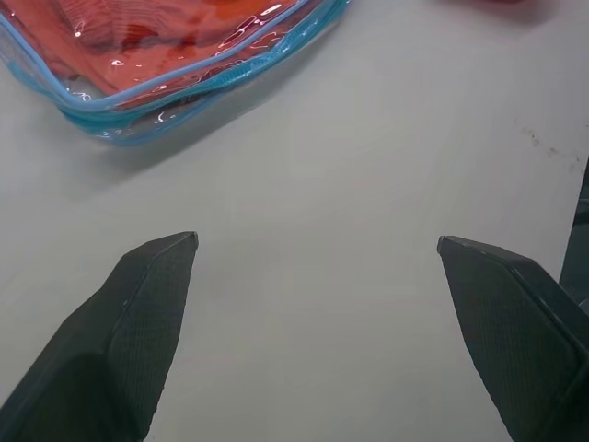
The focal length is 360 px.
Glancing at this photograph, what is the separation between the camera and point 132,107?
17.6cm

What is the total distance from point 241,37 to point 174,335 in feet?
0.597

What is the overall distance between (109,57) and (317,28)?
0.403ft

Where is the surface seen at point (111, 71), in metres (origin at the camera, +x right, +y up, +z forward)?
(-0.099, 0.081, 0.194)

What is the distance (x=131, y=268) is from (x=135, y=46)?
177 mm

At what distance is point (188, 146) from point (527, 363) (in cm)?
19.9

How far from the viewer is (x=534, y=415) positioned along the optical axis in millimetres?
63

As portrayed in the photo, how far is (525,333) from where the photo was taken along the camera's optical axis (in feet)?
0.216

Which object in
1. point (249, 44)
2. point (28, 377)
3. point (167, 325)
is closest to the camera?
point (28, 377)

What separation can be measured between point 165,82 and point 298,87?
88mm

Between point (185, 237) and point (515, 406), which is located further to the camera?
point (185, 237)

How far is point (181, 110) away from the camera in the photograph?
199 millimetres

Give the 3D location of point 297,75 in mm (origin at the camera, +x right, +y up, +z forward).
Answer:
(2, 95, 236)

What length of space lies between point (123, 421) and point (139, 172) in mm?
174

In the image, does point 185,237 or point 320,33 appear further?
point 320,33

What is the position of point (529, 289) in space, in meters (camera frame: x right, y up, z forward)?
(0.044, -0.013, 0.067)

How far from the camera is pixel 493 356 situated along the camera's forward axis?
0.074 metres

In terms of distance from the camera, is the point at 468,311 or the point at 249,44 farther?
the point at 249,44

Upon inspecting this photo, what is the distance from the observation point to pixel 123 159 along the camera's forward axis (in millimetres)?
215

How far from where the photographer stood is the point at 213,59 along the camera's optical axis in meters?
0.190

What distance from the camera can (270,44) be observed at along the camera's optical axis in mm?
209

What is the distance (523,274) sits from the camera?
70mm

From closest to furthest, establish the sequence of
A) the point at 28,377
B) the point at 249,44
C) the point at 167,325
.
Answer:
the point at 28,377 → the point at 167,325 → the point at 249,44
